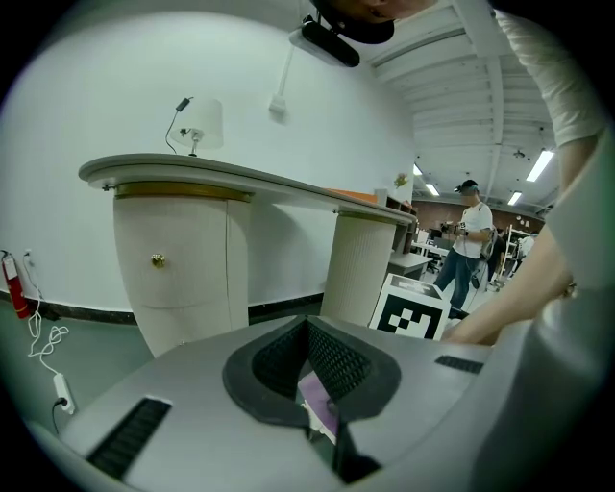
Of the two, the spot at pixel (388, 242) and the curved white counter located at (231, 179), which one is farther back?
I'd go with the spot at pixel (388, 242).

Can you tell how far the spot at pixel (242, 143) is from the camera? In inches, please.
Close to 24.9 inches.

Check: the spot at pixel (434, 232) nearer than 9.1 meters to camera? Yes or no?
Yes

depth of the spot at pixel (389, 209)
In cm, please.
It's roughly 46.3 centimeters from the lens.

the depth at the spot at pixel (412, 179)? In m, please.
I'd estimate 1.610 meters.

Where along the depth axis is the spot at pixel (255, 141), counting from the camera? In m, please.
I'd estimate 0.662 meters.

